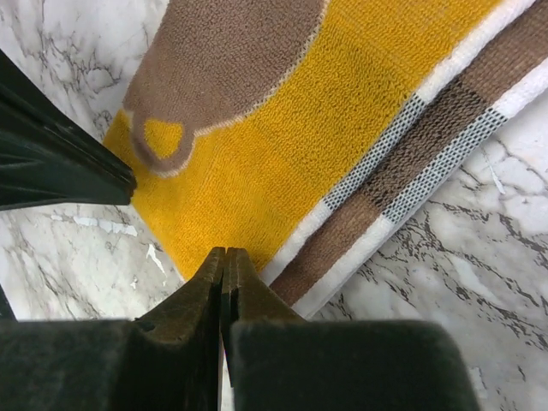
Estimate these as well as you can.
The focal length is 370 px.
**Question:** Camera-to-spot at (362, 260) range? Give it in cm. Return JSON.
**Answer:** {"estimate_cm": 13.8}

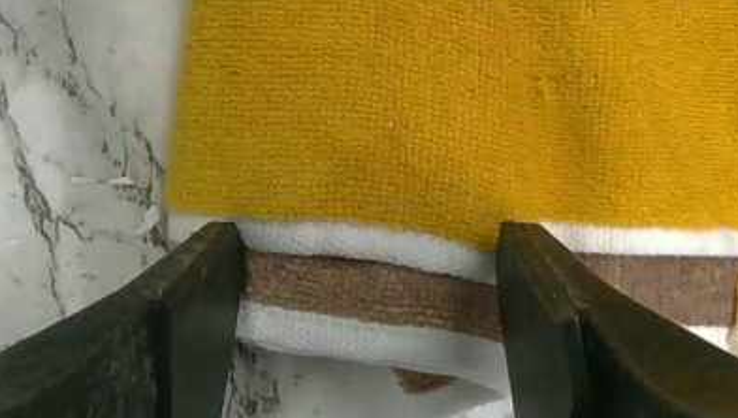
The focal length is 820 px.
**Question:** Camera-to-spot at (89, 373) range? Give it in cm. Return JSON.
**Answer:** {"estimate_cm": 8.3}

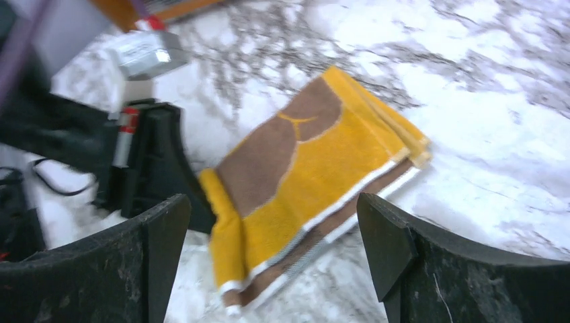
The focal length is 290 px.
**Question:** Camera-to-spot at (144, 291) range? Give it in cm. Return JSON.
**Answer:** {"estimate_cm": 10.0}

